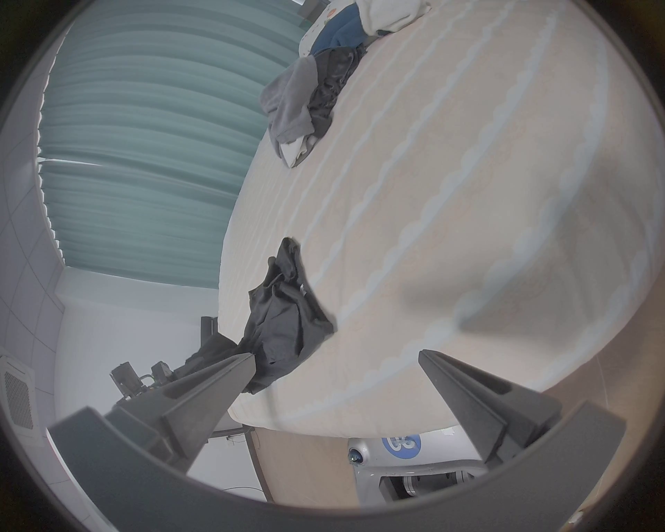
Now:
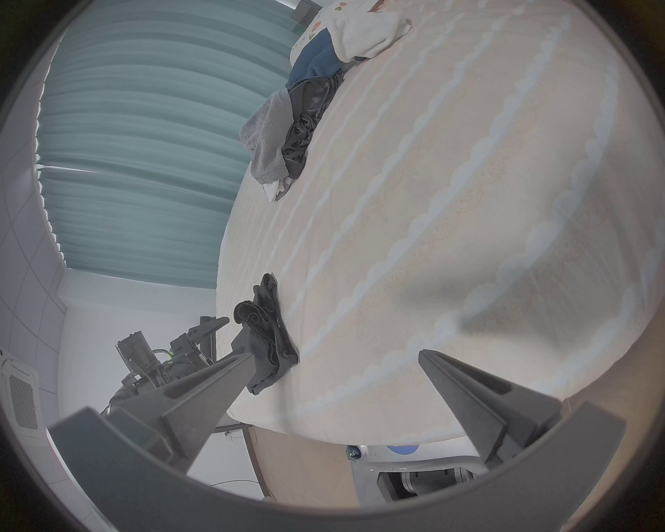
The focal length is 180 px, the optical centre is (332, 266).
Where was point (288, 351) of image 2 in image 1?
[321, 318]
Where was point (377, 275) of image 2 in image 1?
[453, 186]
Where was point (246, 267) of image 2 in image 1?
[256, 247]
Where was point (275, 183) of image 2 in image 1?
[299, 140]
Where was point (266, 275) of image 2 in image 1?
[286, 239]
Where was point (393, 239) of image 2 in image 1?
[464, 148]
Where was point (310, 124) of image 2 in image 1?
[335, 88]
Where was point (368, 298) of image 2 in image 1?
[445, 213]
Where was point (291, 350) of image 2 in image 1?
[325, 317]
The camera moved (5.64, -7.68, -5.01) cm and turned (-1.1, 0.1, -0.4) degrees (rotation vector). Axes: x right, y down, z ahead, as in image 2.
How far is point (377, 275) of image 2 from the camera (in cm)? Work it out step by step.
Same point in image 1: (453, 186)
Lens distortion: too large to triangulate
Depth ~ 17.3 cm
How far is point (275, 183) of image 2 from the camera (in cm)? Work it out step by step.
Same point in image 1: (299, 140)
Lens distortion: too large to triangulate
Depth ~ 35.2 cm
